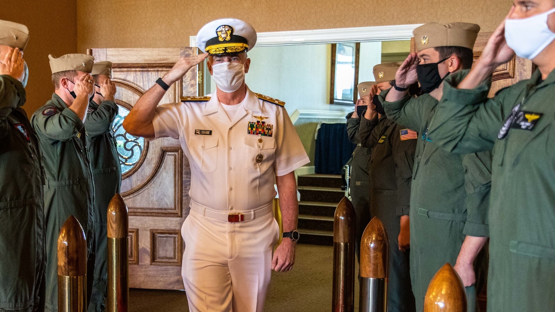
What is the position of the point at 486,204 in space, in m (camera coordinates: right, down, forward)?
(0.74, 0.17, 1.81)

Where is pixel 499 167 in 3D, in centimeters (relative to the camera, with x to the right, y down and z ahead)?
(56, 3, 127)

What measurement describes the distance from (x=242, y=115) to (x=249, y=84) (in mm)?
5546

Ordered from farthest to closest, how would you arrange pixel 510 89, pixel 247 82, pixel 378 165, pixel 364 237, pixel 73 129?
1. pixel 247 82
2. pixel 378 165
3. pixel 73 129
4. pixel 510 89
5. pixel 364 237

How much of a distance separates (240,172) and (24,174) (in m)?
0.85

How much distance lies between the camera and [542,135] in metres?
1.14

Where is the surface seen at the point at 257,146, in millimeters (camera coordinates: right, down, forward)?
(-81, -38, 2072)

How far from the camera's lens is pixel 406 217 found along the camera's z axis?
2861mm

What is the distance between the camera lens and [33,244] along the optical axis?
6.59 ft

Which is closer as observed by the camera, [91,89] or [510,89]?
[510,89]

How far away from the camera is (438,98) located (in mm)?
2237

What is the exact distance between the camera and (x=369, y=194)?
364 centimetres

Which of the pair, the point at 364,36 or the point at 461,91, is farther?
the point at 364,36

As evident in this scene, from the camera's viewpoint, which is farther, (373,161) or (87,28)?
(87,28)

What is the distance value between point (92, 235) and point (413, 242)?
180 cm

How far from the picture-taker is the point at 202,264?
197 centimetres

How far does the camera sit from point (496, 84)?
3.40 m

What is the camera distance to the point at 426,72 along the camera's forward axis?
2185 mm

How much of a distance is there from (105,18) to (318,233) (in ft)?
11.7

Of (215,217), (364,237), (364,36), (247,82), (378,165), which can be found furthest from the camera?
(247,82)

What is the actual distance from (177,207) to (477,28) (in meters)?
2.68

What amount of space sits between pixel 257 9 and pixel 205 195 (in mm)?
2597

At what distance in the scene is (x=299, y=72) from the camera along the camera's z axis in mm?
8446
